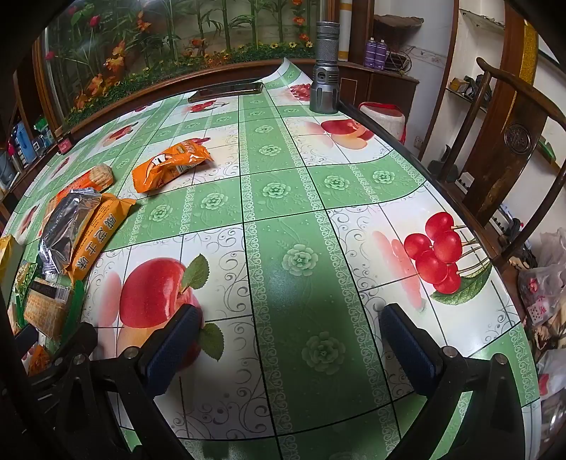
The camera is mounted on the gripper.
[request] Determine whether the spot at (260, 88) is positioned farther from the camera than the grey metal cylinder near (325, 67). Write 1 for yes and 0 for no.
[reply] 1
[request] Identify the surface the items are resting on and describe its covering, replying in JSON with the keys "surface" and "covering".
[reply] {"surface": "table", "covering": "green and white checked tablecloth with fruit and flower prints"}
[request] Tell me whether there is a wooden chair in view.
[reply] Yes, a dark wooden chair is in view.
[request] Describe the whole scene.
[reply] A table with a patterned cloth fills most of the view, with several snack-like packets on the left, a flat dark object toward the back and a dark grey cylinder near the far edge. Behind it are a floral backdrop and a cluttered room, with a chair and shelves on the right. Black gripper parts show along the bottom of the photo.
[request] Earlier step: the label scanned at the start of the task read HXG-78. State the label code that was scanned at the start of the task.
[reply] HXG-78
